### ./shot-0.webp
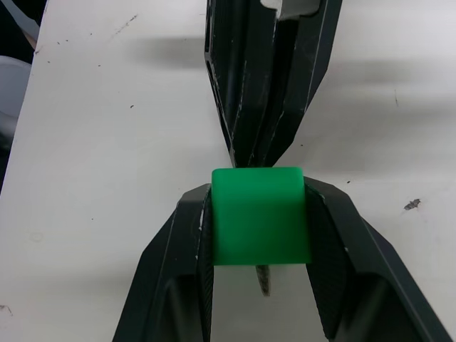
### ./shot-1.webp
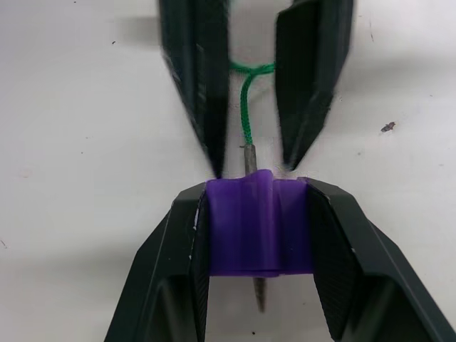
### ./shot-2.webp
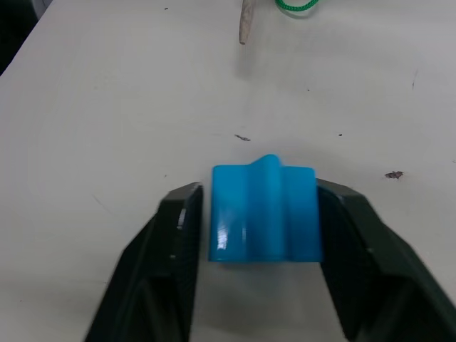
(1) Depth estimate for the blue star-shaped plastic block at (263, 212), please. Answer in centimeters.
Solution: 7.9 centimeters
